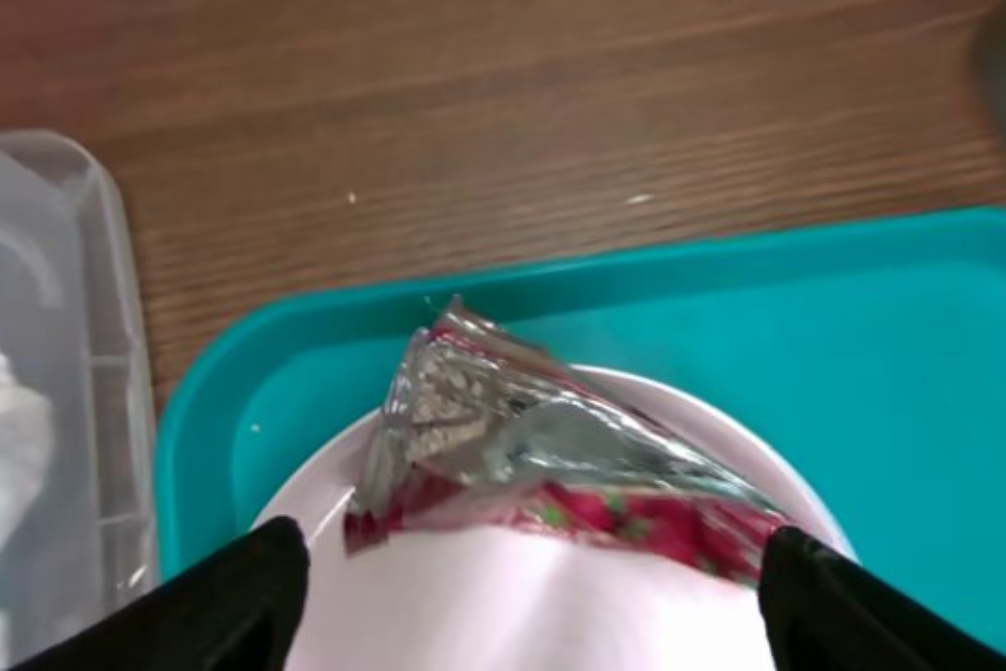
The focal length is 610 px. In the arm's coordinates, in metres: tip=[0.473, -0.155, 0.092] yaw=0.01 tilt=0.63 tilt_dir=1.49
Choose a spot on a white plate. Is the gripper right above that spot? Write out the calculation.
White plate: pixel (554, 588)
Where the gripper would land: (514, 504)
Offset right in the picture ≈ 0.013 m
Offset up in the picture ≈ -0.025 m
Picture right, in the arm's axes = (cos(yaw), sin(yaw)) = (cos(0.01), sin(0.01)) = (1.000, 0.010)
Picture up, in the arm's axes = (-sin(yaw), cos(yaw)) = (-0.010, 1.000)
Move = offset right * picture right + offset up * picture up = 0.013 * (1.000, 0.010) + (-0.025) * (-0.010, 1.000) = (0.013, -0.025) m
Target = tip + move = (0.473, -0.155) + (0.013, -0.025) = (0.486, -0.180) m
Length of the move = sqrt(0.013^2 + (-0.025)^2) = 0.028 m
Lined up (within 0.02 m)? 0.028 >= 0.02, so no
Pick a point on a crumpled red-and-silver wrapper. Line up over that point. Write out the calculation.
Crumpled red-and-silver wrapper: pixel (535, 448)
Where the gripper would land: (514, 504)
Offset right in the picture ≈ 0.004 m
Offset up in the picture ≈ 0.016 m
Picture right, in the arm's axes = (cos(yaw), sin(yaw)) = (cos(0.01), sin(0.01)) = (1.000, 0.010)
Picture up, in the arm's axes = (-sin(yaw), cos(yaw)) = (-0.010, 1.000)
Move = offset right * picture right + offset up * picture up = 0.004 * (1.000, 0.010) + 0.016 * (-0.010, 1.000) = (0.004, 0.016) m
Target = tip + move = (0.473, -0.155) + (0.004, 0.016) = (0.477, -0.139) m
Length of the move = sqrt(0.004^2 + 0.016^2) = 0.016 m
Already lined up (within 0.02 m)? 0.016 < 0.02, so yes
